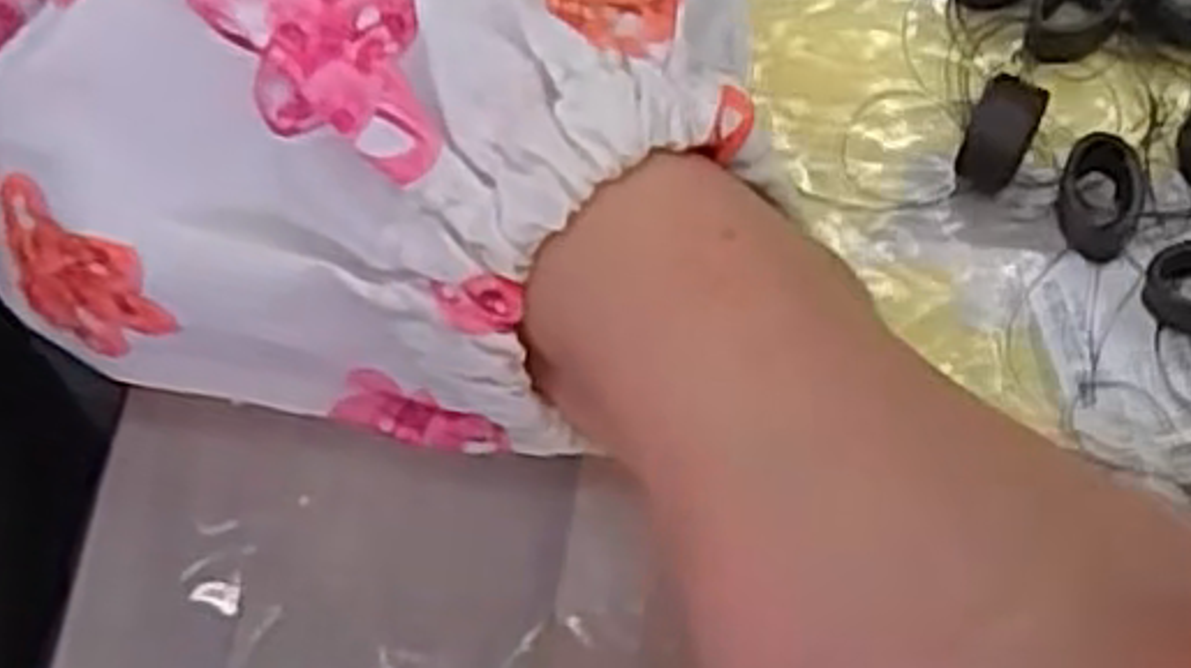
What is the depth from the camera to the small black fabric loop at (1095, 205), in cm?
25.6
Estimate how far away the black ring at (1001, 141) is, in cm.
26.2
